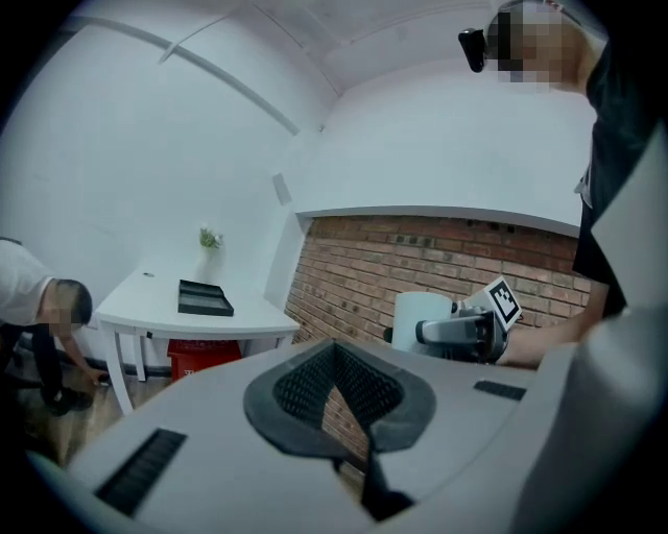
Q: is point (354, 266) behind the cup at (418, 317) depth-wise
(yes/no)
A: yes
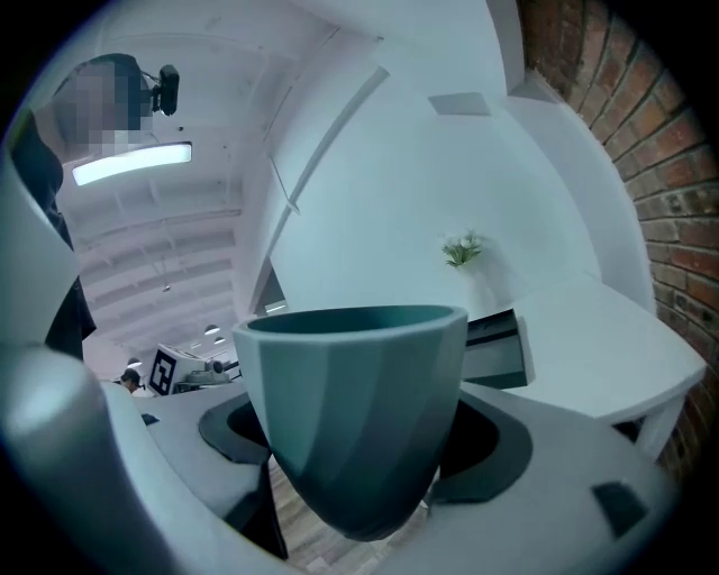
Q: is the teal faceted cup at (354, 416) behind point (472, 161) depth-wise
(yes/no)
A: no
